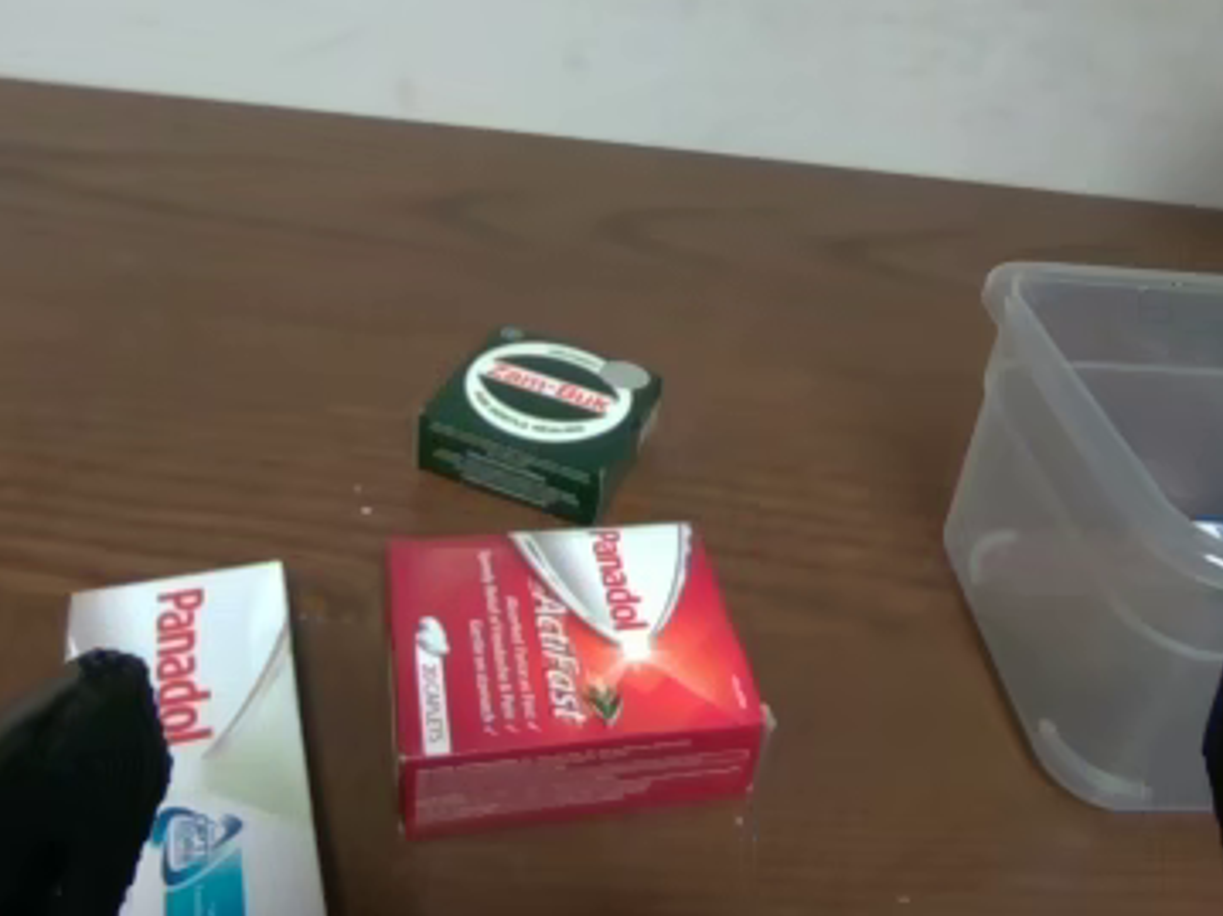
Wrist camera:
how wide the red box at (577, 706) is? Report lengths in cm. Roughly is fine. 8 cm
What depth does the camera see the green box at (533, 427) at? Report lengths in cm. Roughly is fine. 36 cm
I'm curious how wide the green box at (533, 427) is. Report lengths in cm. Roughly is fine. 7 cm
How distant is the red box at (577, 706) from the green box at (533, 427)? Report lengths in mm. 113 mm
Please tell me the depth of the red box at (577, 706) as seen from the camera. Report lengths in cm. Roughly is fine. 26 cm
